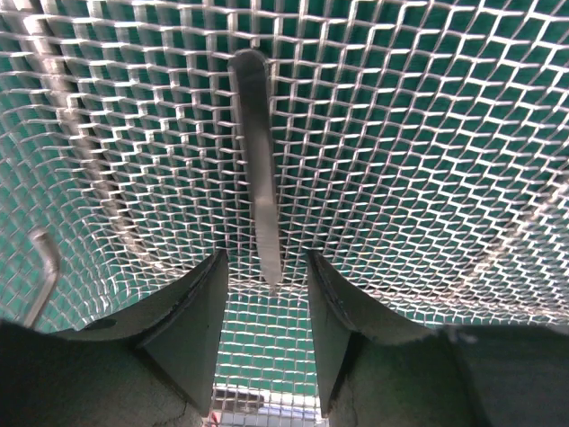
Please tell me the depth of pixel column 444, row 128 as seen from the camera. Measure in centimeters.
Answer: 10.1 cm
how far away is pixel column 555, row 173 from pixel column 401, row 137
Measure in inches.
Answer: 2.1 in
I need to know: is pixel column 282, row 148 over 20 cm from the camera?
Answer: Nope
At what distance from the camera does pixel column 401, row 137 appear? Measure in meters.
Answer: 0.104 m
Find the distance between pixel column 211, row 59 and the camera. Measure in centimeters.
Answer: 9.0 cm
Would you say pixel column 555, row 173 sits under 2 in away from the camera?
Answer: Nope
